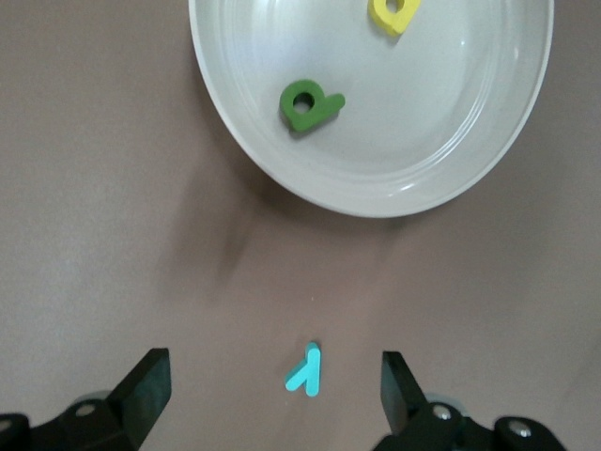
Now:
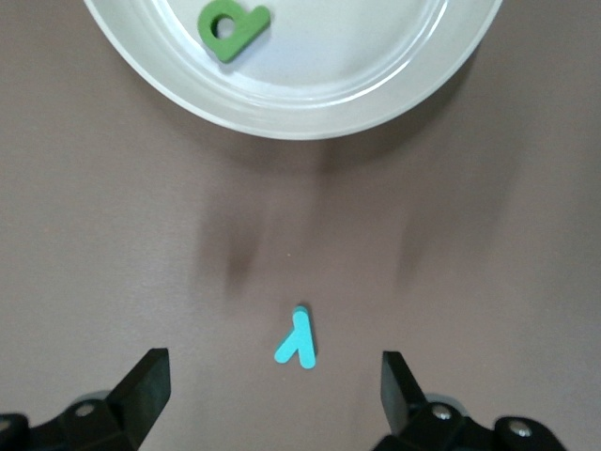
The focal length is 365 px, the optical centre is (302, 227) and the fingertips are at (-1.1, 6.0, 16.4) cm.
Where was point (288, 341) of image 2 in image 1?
[300, 373]
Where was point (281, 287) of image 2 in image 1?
[300, 324]
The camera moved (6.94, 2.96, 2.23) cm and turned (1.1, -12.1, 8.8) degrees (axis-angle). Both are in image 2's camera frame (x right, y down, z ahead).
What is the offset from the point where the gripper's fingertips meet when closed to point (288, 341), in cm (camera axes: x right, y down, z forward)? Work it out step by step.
In image 1: (300, 373)
Lens distortion: small
Without the rotation = (300, 373) rotated by (-1.1, 12.1, -8.8) degrees = (402, 378)
Parallax in x = 402 - 288 = 114 px
Pixels from centre = 402 - 302 = 100 px
Depth = (focal length × move right - pixels from centre × move ahead) / parallax = (365 × 6.94 - 100 × 2.23) / 114 = (2533.1 - 223) / 114 = 2310.1 / 114 = 20.3 cm
Right of the camera = (x - centre x) × depth / focal length = (288 - 302) × 20.3 / 365 = -0.8 cm
Down from the camera = (y - centre y) × depth / focal length = (341 - 227) × 20.3 / 365 = 6.3 cm
Offset = (right, down, depth) - fingertips = (-0.8, 6.3, 20.3) - (-1.1, 6.0, 16.4) = (0.3, 0.3, 3.9) cm
Between the fingers? no
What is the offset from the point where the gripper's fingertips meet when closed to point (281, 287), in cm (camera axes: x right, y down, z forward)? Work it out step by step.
In image 1: (300, 324)
Lens distortion: small
Without the rotation = (300, 324) rotated by (-1.1, 12.1, -8.8) degrees = (394, 327)
Parallax in x = 394 - 281 = 113 px
Pixels from centre = 394 - 302 = 92 px
Depth = (focal length × move right - pixels from centre × move ahead) / parallax = (365 × 6.94 - 92 × 2.23) / 113 = (2533.1 - 205.16) / 113 = 2327.94 / 113 = 20.6 cm
Right of the camera = (x - centre x) × depth / focal length = (281 - 302) × 20.6 / 365 = -1.2 cm
Down from the camera = (y - centre y) × depth / focal length = (287 - 227) × 20.6 / 365 = 3.4 cm
Offset = (right, down, depth) - fingertips = (-1.2, 3.4, 20.6) - (-1.1, 6.0, 16.4) = (-0.1, -2.6, 4.2) cm
Between the fingers? no
